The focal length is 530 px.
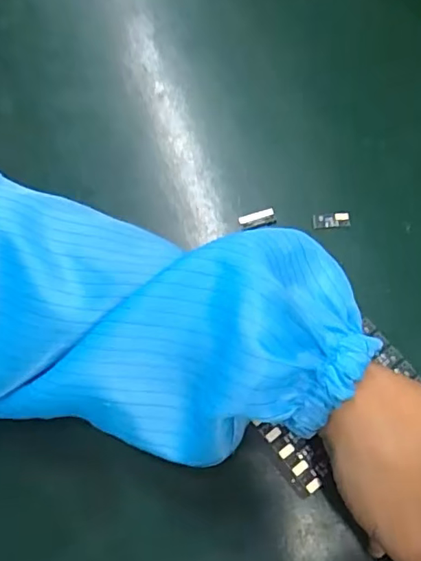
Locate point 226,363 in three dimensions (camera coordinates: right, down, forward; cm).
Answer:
(0.6, 2.9, 18.0)

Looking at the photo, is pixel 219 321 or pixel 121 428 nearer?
pixel 219 321

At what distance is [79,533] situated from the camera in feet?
0.802

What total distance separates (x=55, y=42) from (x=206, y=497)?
11.64 inches

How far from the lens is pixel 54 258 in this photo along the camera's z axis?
0.214 m

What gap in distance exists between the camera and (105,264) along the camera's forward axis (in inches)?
8.34

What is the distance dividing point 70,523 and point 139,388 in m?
0.093

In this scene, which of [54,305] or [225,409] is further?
[54,305]

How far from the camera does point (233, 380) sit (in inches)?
6.94

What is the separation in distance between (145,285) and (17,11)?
0.271 metres

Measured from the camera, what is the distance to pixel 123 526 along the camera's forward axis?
24.2 cm

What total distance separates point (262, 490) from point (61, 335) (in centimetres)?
11.5

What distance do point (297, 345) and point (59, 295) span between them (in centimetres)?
9.1

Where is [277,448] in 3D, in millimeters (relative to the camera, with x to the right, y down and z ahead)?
(33, 81, 244)

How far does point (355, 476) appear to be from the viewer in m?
0.180

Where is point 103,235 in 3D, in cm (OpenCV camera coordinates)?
(-4.1, -1.7, 22.1)

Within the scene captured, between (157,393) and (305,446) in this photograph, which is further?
(305,446)

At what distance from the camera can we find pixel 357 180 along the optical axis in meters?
0.489

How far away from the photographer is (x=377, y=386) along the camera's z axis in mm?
184

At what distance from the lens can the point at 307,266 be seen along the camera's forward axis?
21.1 centimetres

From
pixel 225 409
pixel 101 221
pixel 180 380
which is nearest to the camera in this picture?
pixel 225 409

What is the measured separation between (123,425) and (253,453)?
70 millimetres

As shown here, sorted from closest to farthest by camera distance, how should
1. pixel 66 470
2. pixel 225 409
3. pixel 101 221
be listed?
pixel 225 409 → pixel 101 221 → pixel 66 470
